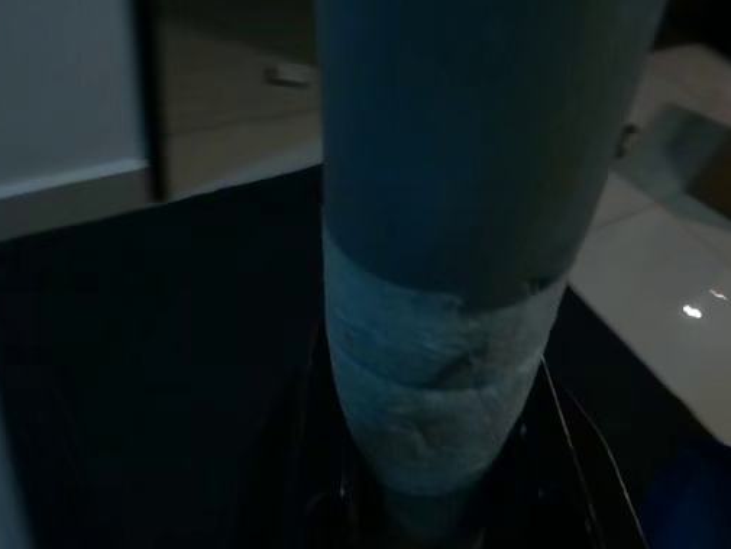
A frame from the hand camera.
distance from camera to the surface at column 398, row 409	63 millimeters
distance from camera to the surface at column 555, row 122	57 millimeters
front-most of the surface at column 503, row 154, the surface at column 607, row 339	the surface at column 503, row 154
farthest of the surface at column 152, row 155 and the surface at column 531, row 171	the surface at column 152, row 155
